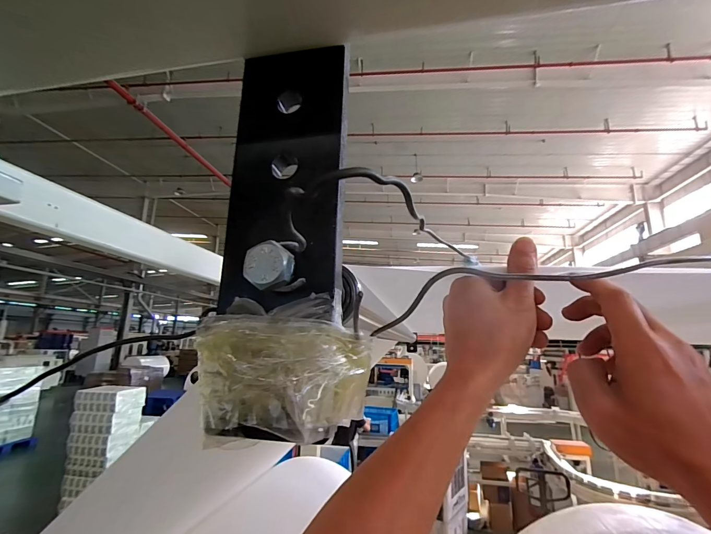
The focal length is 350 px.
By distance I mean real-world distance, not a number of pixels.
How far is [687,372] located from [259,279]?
0.260 meters

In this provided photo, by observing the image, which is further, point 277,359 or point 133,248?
point 133,248

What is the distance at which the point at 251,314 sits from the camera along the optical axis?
19.7 cm

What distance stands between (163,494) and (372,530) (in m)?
1.402

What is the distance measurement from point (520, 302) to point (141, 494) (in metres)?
1.421

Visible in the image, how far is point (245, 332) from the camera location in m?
0.186

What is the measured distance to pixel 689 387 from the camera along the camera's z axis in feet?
0.683

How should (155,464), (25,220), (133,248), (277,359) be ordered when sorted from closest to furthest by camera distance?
(277,359)
(25,220)
(133,248)
(155,464)

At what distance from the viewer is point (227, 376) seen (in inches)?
7.19

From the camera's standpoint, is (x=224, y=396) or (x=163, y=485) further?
(x=163, y=485)

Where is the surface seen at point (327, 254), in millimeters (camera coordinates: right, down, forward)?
(-16, -7, 197)

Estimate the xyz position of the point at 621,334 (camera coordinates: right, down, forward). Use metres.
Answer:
(0.175, 0.044, 0.231)

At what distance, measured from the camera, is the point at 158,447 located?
1.221 m

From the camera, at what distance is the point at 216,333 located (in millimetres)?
191

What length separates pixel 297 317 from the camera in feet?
0.622

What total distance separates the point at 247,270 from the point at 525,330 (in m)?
0.200

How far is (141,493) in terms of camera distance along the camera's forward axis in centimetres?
116.3

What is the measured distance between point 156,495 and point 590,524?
1.970m

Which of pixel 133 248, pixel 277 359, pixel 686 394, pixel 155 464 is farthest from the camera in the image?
pixel 155 464

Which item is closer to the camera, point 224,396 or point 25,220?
point 224,396

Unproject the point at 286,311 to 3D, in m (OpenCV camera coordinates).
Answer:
(-0.038, 0.025, 0.194)

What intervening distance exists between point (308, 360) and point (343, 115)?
0.490 ft

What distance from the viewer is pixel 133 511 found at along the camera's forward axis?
1142 millimetres
